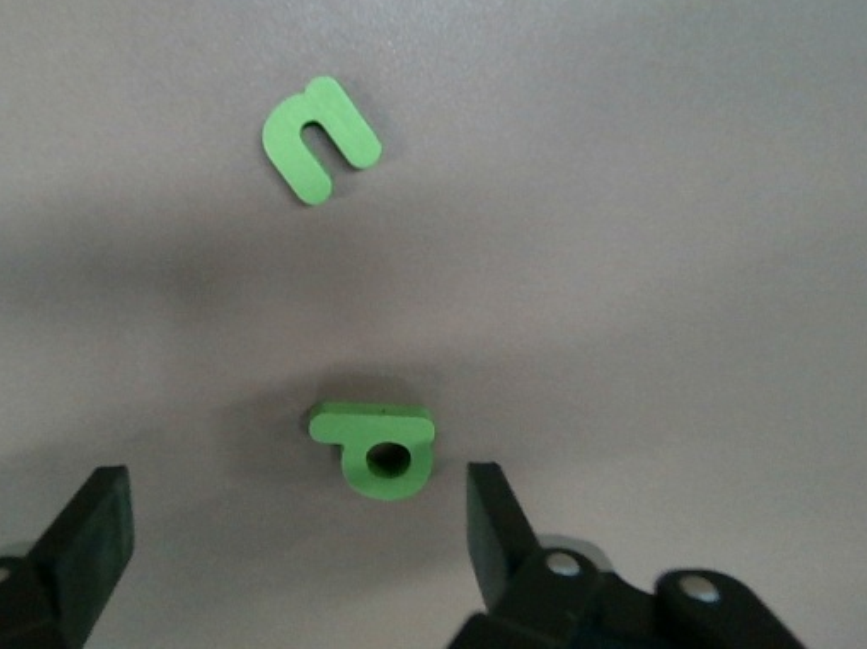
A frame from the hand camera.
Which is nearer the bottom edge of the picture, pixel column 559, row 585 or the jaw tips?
pixel column 559, row 585
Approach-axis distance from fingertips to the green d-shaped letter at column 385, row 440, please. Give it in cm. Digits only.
0.5
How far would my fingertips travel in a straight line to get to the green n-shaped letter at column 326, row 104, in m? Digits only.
0.093
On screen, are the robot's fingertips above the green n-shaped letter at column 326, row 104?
no
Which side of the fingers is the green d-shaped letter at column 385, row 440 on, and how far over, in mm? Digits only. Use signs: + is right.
+22
